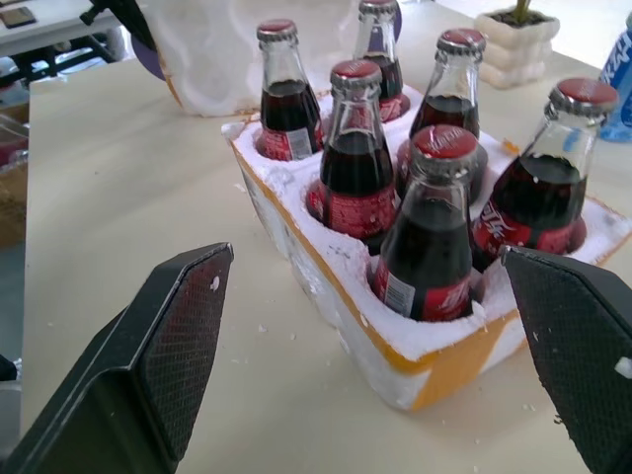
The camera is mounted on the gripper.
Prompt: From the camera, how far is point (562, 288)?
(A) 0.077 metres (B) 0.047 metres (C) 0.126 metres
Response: A

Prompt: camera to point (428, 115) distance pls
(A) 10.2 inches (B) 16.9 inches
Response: A

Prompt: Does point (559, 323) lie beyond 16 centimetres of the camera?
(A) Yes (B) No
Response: B

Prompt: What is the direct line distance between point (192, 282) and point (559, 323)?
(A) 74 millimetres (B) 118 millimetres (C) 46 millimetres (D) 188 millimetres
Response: A

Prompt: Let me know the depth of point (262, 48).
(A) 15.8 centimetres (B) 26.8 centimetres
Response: B

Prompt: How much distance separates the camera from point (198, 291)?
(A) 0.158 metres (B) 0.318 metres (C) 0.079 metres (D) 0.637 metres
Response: C

